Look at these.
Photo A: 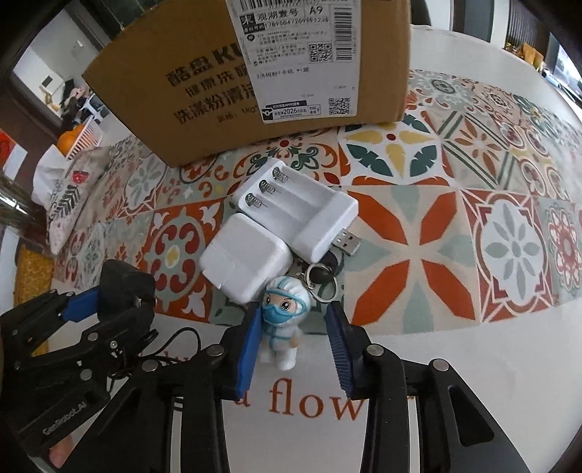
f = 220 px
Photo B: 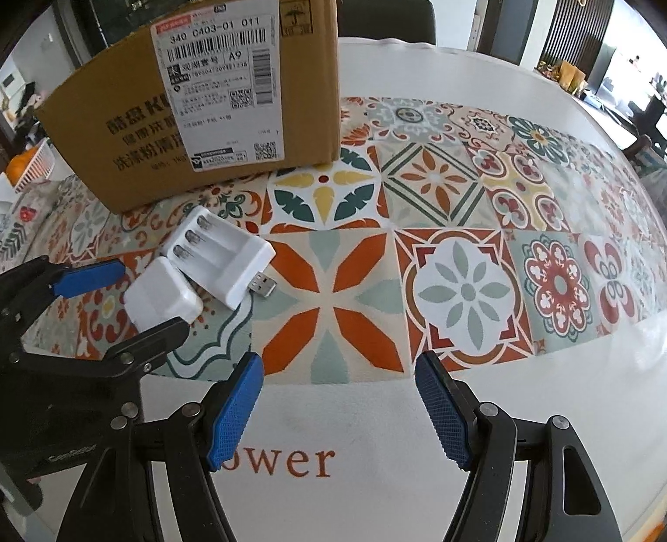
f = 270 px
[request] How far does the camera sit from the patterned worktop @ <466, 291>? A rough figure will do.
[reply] 16 cm
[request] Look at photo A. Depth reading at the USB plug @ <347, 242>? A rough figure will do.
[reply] 13 cm
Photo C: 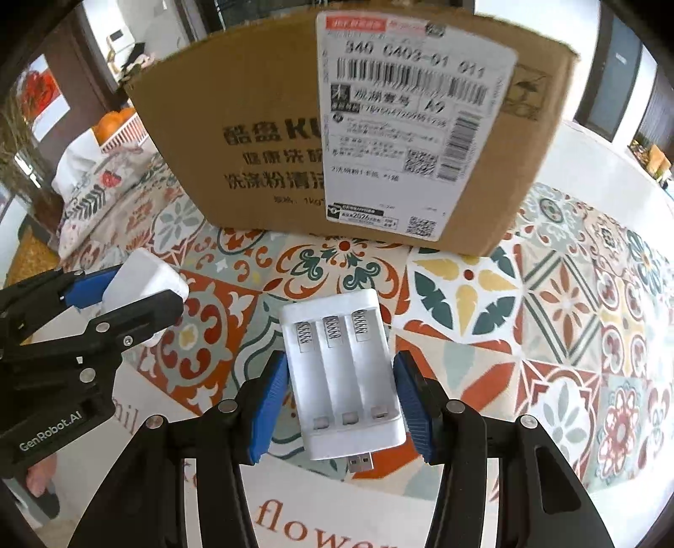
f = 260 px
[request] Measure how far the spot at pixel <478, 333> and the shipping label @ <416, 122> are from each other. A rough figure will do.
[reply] 13 cm
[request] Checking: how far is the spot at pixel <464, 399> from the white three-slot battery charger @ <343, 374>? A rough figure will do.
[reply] 8 cm
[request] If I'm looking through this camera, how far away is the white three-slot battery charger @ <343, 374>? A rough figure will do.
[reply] 11 cm
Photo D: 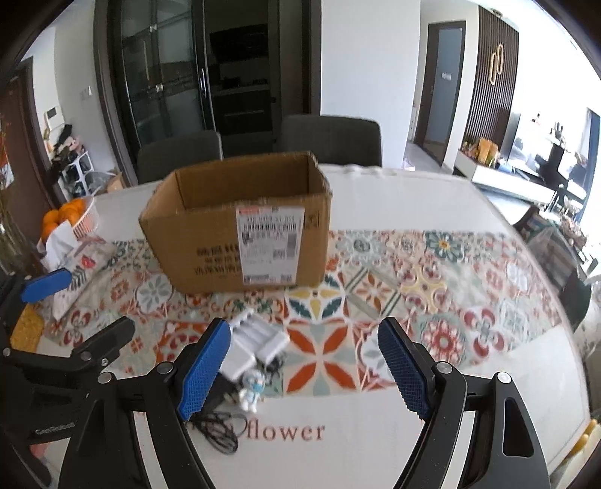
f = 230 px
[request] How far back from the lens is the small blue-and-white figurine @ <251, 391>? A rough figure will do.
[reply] 23 cm
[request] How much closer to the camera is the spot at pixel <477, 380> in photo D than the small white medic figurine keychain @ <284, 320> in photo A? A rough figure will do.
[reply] 5 cm
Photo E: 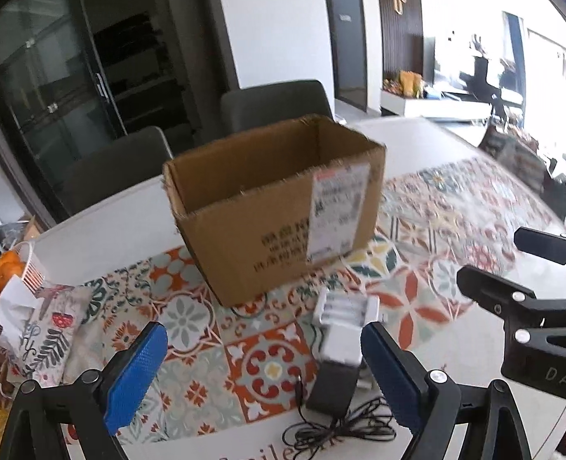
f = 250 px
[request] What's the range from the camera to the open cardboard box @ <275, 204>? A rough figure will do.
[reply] 24 cm
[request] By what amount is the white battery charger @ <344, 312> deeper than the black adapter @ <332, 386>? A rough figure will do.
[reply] 8 cm
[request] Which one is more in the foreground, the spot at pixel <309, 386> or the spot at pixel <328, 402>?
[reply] The spot at pixel <328, 402>
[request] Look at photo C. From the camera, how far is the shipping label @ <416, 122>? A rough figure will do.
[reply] 9 cm
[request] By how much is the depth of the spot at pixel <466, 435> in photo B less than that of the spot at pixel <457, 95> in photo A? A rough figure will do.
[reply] 10 cm
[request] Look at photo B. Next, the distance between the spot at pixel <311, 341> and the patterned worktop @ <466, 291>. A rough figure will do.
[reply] 10 cm
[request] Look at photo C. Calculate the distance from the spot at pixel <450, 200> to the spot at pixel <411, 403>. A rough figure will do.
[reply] 10 cm
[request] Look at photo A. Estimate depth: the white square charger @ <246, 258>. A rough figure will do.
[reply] 12 cm
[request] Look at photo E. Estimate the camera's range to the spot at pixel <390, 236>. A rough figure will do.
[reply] 37 cm
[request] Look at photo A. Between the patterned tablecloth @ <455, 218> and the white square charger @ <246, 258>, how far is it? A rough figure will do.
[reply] 14 cm
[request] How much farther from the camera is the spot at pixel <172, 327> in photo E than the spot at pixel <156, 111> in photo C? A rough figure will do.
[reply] 20 cm
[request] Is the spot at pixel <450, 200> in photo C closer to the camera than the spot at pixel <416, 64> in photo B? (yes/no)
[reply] Yes
